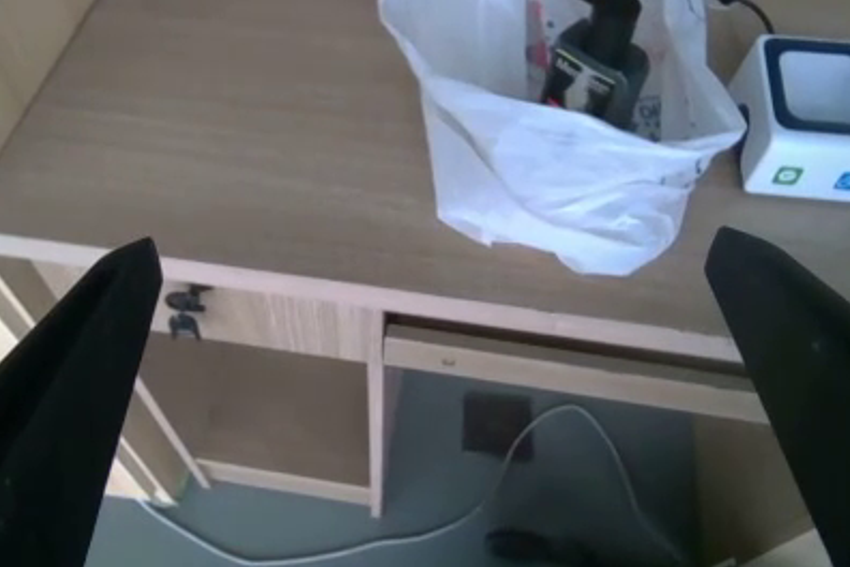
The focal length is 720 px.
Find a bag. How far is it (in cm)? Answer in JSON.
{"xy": [563, 185], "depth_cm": 44.8}
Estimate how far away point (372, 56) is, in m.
0.62
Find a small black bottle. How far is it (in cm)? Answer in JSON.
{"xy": [595, 74], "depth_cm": 47.7}
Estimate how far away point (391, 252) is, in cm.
50.5
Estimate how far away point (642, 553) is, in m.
1.04
